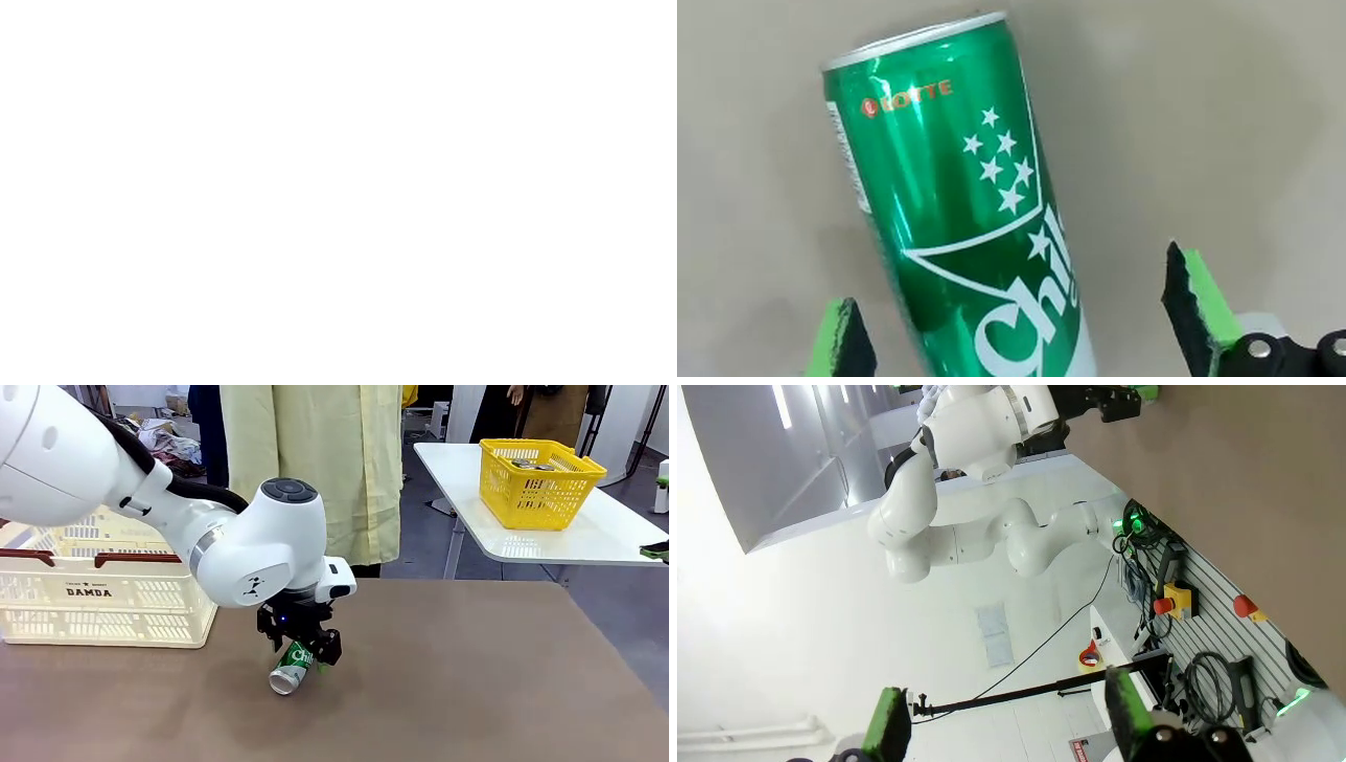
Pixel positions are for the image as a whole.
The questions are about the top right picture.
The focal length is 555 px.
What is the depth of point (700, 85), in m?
0.177
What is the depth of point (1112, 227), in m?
0.180
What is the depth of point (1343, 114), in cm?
16.5
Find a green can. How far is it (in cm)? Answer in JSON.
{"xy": [954, 250], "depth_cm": 12.6}
